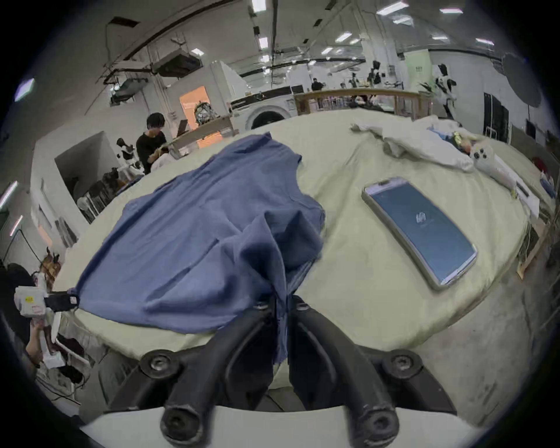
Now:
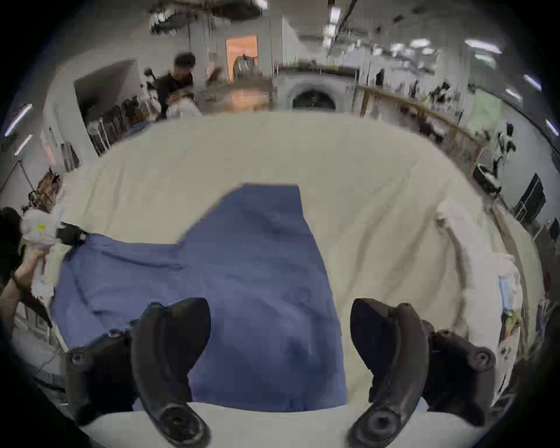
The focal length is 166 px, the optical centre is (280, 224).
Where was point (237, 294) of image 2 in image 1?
[233, 173]
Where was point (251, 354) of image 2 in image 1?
[244, 182]
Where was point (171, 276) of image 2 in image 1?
[193, 189]
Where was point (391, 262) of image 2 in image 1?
[318, 143]
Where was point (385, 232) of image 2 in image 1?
[313, 138]
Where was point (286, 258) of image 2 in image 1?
[257, 157]
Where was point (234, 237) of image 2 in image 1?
[228, 165]
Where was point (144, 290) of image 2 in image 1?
[173, 204]
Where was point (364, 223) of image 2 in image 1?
[299, 140]
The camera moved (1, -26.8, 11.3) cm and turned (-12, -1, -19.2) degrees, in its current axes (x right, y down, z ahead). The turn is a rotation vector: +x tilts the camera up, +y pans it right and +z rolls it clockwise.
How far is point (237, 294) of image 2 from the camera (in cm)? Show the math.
Same point in image 1: (233, 173)
Lens distortion: too large to triangulate
Depth by eye ≈ 17.4 cm
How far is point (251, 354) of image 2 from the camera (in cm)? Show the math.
Same point in image 1: (244, 182)
Lens distortion: too large to triangulate
Depth by eye ≈ 13.3 cm
